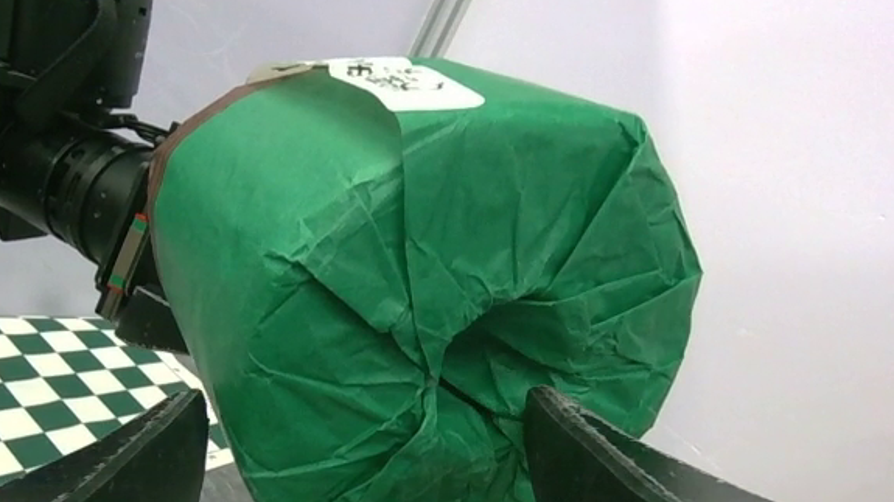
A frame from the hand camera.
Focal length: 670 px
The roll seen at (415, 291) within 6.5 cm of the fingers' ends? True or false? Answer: True.
